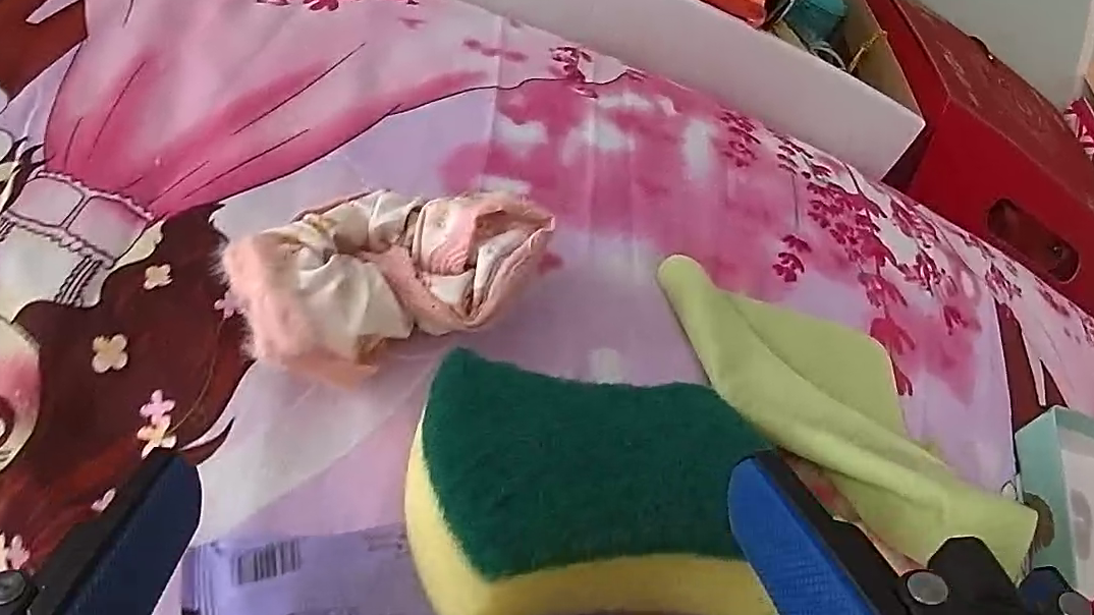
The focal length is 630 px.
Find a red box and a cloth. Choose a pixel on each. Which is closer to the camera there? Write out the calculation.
Red box: at (992, 161), depth: about 34.9 cm
Cloth: at (375, 267), depth: about 18.3 cm
Comparison: 18.3 < 34.9
Closer: cloth
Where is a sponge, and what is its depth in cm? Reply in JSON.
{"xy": [551, 497], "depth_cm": 12.5}
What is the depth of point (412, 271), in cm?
18.5
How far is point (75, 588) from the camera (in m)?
0.064
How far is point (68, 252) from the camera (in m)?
0.190
